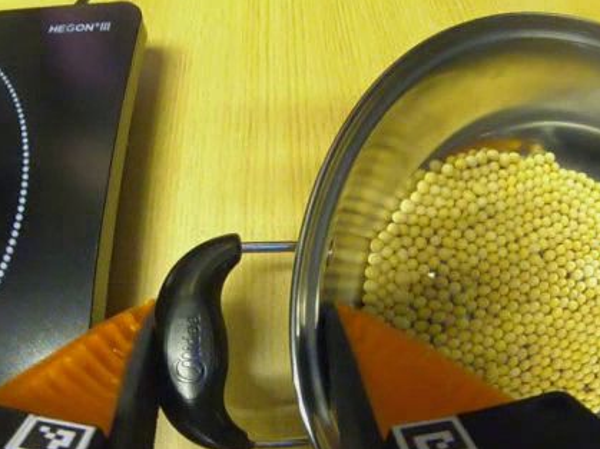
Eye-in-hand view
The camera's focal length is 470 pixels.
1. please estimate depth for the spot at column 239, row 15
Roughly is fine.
approx. 250 millimetres
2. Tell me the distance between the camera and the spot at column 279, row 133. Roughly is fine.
approx. 227 millimetres
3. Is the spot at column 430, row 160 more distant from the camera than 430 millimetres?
no
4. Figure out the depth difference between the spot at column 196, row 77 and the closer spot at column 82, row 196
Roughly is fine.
approx. 69 millimetres
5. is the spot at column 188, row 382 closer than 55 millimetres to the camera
no
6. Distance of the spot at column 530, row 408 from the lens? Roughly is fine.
approx. 84 millimetres
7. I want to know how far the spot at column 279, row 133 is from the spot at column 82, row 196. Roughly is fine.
approx. 106 millimetres
